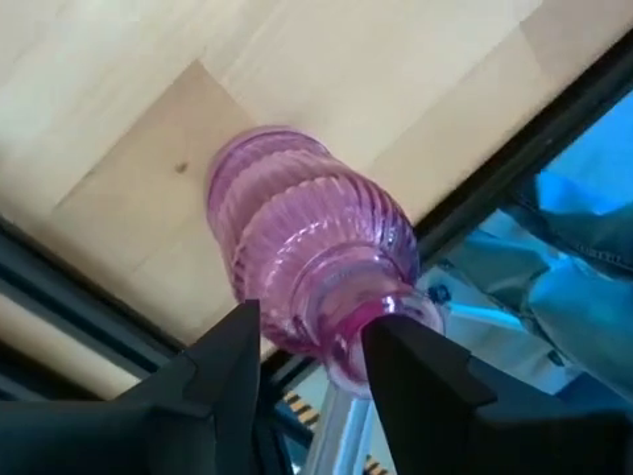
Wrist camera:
Work out how far left or right the pink vase @ (311, 230) is from the claw. In inches, please.
0.1 inches right.
What is the vertical displacement of the pink vase @ (311, 230) from the gripper axis in the gripper's own frame, in inches?
0.5 inches up.
How far ahead, along the approach direction, is the pink vase @ (311, 230) from the gripper fingers?
a: 0.1 inches b: 0.3 inches c: 0.5 inches d: 1.2 inches
d
